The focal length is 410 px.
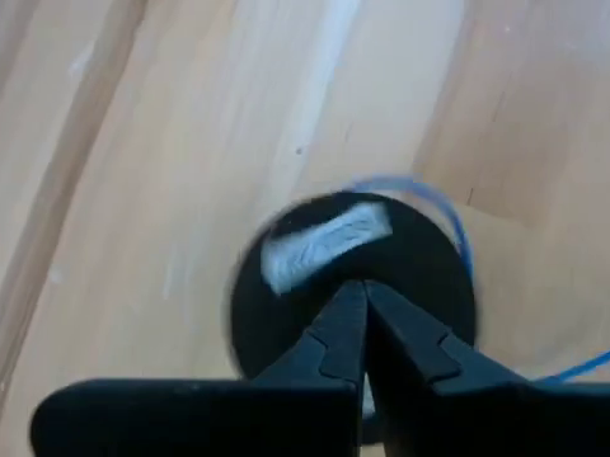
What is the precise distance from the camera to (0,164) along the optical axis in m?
0.148

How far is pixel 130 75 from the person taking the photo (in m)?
0.150

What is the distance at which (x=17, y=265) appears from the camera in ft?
0.465

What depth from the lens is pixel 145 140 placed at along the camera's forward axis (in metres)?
0.147

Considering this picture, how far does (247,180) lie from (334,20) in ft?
0.222

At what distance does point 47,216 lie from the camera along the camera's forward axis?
0.144m

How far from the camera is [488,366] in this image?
0.197ft

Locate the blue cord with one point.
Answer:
(453, 216)

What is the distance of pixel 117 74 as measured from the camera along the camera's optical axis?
151 mm

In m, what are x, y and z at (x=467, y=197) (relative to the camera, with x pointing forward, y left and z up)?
(0.141, -0.056, 0.011)

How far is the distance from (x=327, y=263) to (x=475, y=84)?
0.295 ft

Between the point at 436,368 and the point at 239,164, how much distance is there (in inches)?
4.10

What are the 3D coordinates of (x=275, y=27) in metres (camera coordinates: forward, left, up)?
(0.151, 0.011, 0.074)

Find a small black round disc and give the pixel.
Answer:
(285, 305)

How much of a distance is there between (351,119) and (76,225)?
0.102 metres

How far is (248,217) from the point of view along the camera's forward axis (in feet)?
0.464
